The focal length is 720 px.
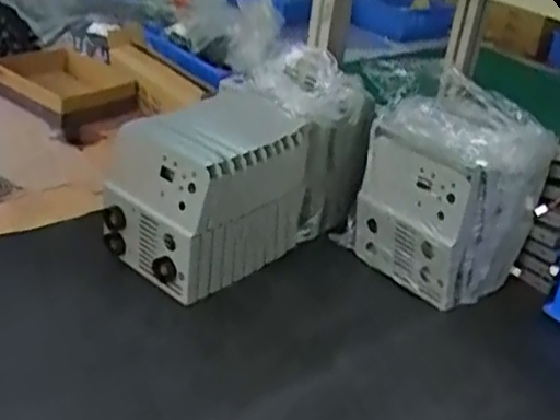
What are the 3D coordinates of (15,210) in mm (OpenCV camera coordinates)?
(-355, 1, 968)

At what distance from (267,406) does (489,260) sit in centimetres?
33.8

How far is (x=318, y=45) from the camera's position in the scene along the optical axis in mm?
1004

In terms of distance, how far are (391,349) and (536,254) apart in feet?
0.857

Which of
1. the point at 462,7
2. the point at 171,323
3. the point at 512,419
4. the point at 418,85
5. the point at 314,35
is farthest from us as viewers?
the point at 462,7

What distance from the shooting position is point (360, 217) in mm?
933

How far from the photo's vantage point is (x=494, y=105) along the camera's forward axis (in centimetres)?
87.7

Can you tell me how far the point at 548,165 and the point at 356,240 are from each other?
0.253 metres

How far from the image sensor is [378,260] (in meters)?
0.937

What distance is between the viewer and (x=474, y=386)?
2.432ft

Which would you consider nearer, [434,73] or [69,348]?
[69,348]

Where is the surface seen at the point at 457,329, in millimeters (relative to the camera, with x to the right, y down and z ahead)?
(203, 137, 824)

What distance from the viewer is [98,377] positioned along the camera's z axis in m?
0.731

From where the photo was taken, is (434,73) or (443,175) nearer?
(443,175)

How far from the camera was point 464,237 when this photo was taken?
0.820 meters

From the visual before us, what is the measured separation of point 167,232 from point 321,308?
0.200 m

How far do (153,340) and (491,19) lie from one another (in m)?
1.695

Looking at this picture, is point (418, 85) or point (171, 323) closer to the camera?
point (171, 323)

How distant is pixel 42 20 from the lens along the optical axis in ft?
4.202

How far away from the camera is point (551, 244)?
0.881 metres

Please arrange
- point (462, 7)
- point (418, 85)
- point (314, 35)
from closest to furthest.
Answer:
point (418, 85), point (314, 35), point (462, 7)

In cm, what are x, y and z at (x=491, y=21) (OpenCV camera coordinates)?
(62.3, -55.6, 212.4)

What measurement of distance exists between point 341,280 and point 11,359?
1.308 feet
